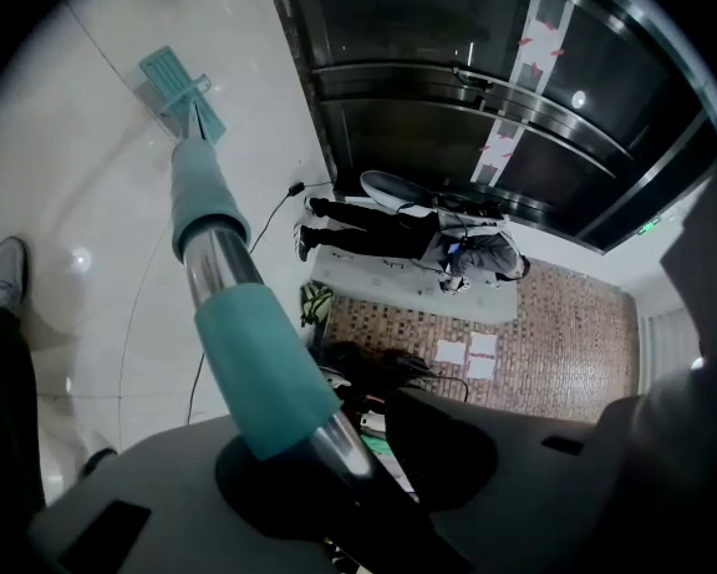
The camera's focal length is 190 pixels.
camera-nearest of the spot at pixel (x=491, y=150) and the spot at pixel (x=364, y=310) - the spot at pixel (x=491, y=150)
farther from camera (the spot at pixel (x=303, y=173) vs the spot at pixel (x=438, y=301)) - the spot at pixel (x=438, y=301)
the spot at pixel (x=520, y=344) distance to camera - 156 cm
